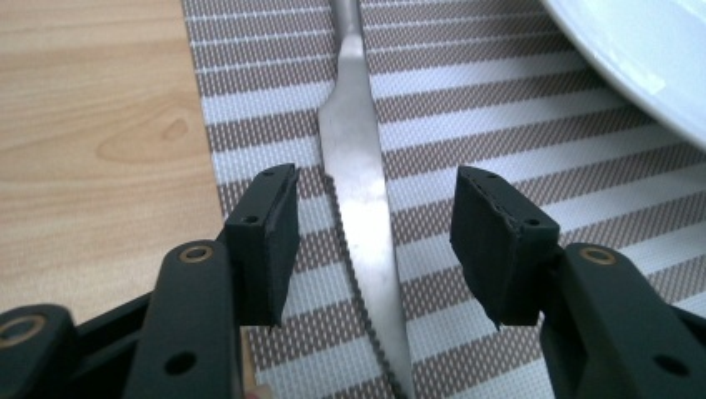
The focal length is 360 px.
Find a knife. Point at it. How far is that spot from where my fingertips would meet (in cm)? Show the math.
Where the fingertips would meet: pixel (368, 183), depth ~ 10.8 cm
Knife: pixel (358, 192), depth ~ 12.0 cm
Ahead = object depth - fingertip depth = 12.0 - 10.8 = 1.2 cm
Right of the fingertips ~ -0.3 cm
Down from the fingertips ~ 0.2 cm
Distance = sqrt(ahead**2 + right**2 + down**2) = sqrt(1.2**2 + (-0.3)**2 + 0.2**2) = 1.3 cm
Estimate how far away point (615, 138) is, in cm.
15.2
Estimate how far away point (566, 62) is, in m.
0.166
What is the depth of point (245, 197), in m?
0.082
